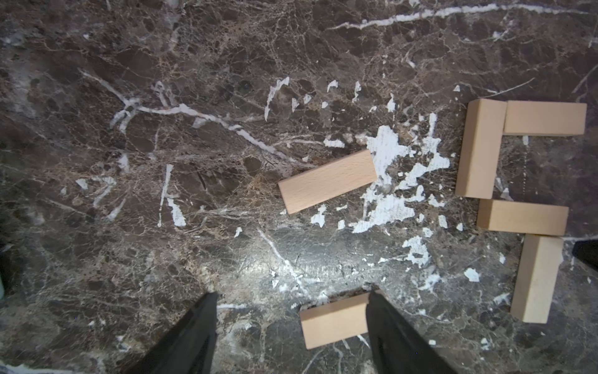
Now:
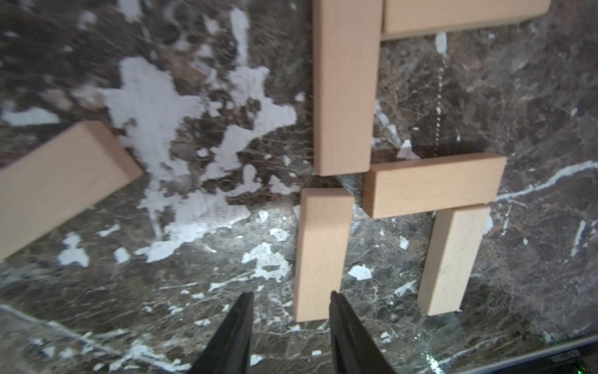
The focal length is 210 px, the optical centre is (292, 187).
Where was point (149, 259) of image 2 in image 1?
[353, 231]
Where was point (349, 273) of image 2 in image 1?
[465, 273]
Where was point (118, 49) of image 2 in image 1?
[380, 121]
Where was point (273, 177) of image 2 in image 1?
[431, 194]
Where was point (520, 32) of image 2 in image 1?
[567, 141]
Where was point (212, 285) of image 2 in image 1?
[381, 259]
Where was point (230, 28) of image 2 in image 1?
[428, 120]
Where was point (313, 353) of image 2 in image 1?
[430, 342]
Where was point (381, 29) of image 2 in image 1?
[503, 130]
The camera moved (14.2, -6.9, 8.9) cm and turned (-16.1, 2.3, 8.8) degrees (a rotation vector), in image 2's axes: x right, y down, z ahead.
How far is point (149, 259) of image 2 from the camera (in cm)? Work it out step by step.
Same point in image 1: (353, 231)
Lens distortion: small
With the camera's turn undone = (353, 231) rotated by (16.1, -2.3, -8.8) degrees = (345, 162)
Disparity in x = 345 - 149 = 196 px
Pixels from centre = 345 - 292 = 53 px
Depth = (focal length · move right - pixels from centre · move ahead) / disparity = (210 · 14.2 - 53 · 8.9) / 196 = (2982 - 471.7) / 196 = 2510.3 / 196 = 12.8 cm
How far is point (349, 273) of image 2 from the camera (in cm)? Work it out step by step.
Same point in image 1: (465, 273)
Lens distortion: small
With the camera's turn undone = (465, 273) rotated by (16.1, -2.3, -8.8) degrees = (449, 184)
Disparity in x = 449 - 349 = 100 px
Pixels from centre = 449 - 292 = 157 px
Depth = (focal length · move right - pixels from centre · move ahead) / disparity = (210 · 14.2 - 157 · 8.9) / 100 = (2982 - 1397.3) / 100 = 1584.7 / 100 = 15.8 cm
